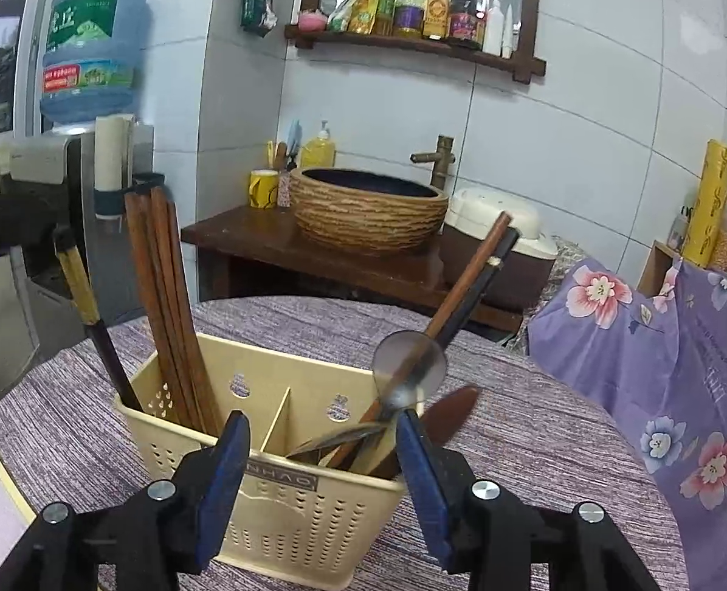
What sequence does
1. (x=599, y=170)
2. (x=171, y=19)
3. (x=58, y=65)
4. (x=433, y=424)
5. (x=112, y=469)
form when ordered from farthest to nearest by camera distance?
1. (x=599, y=170)
2. (x=171, y=19)
3. (x=58, y=65)
4. (x=112, y=469)
5. (x=433, y=424)

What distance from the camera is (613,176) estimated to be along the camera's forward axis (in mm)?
907

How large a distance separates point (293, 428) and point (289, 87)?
1.156m

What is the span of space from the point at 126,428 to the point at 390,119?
104.4 centimetres

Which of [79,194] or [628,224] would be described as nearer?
[79,194]

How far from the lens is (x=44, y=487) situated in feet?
0.655

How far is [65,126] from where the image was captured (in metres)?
0.626

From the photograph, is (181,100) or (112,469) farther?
(181,100)

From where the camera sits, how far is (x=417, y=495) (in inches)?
3.49

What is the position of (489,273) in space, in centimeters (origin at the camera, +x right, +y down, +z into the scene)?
(6.4, -1.2, 18.4)

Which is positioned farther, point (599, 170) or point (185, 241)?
point (599, 170)

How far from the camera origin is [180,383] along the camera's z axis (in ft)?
0.608

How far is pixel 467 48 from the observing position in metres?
0.810

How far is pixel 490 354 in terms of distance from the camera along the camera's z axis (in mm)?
518

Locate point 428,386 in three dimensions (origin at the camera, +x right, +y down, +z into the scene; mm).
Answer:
(32, 43, 174)

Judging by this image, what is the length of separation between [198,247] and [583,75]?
121.4 centimetres

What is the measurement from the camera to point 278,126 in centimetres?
112.5

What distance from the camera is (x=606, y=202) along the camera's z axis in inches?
37.24

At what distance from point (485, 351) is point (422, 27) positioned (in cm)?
87.8

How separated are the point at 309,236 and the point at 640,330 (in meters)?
0.749

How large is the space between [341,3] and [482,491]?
1.195m

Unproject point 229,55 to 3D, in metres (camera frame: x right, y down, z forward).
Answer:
(-0.321, -0.629, 0.773)

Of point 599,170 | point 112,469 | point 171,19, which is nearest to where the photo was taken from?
point 112,469
